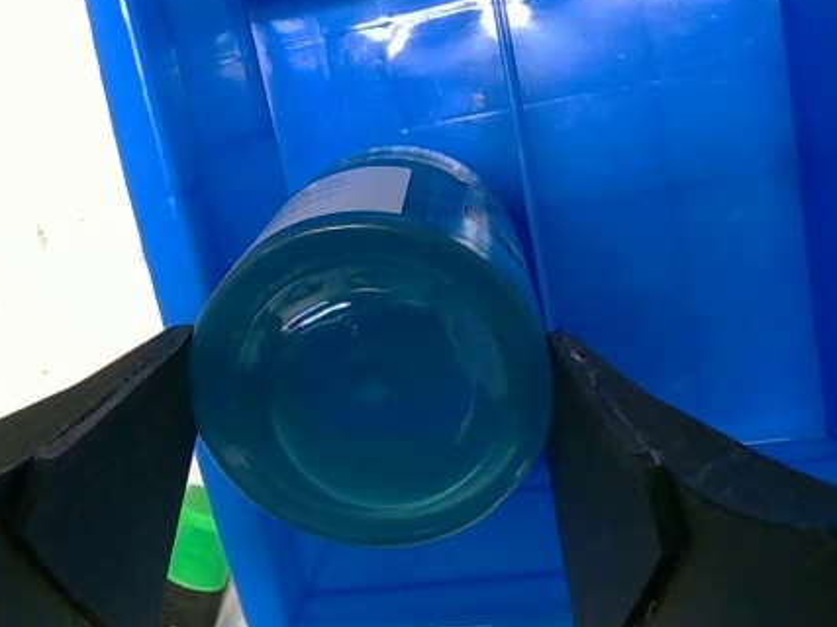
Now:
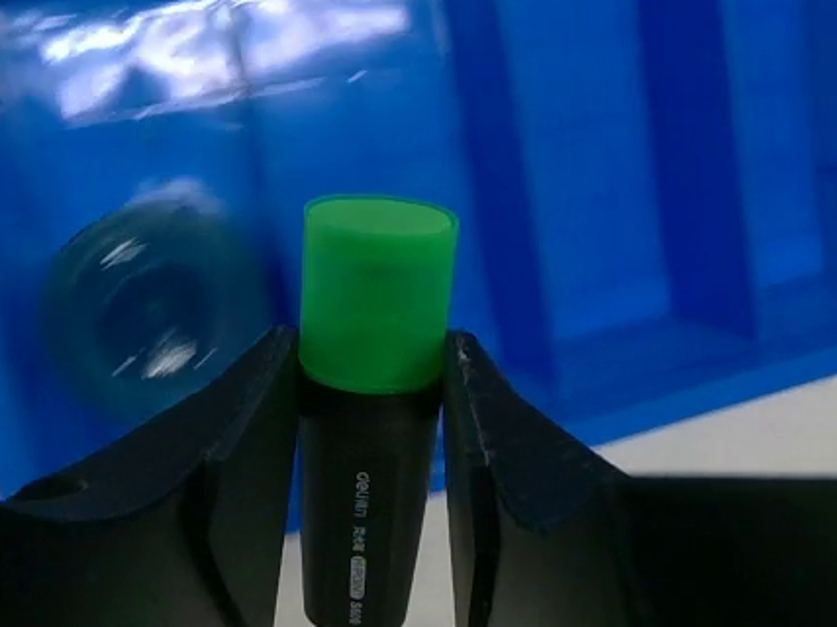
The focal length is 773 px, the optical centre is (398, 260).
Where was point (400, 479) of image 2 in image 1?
moved
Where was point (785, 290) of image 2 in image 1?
out of view
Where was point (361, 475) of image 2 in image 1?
moved
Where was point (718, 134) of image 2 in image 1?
out of view
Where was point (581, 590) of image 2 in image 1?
on the gripper
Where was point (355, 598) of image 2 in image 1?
moved
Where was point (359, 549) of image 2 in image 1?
moved
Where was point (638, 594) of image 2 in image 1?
on the gripper
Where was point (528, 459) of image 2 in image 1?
on the gripper
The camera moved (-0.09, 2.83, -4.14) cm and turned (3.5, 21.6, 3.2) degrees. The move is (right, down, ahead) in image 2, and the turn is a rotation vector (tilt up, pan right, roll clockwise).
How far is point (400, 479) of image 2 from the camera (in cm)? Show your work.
Same point in image 1: it moved, so can't triangulate
Estimated depth ≈ 14.2 cm
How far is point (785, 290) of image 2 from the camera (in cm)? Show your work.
Same point in image 1: out of view, so can't triangulate
Estimated depth ≈ 34.1 cm
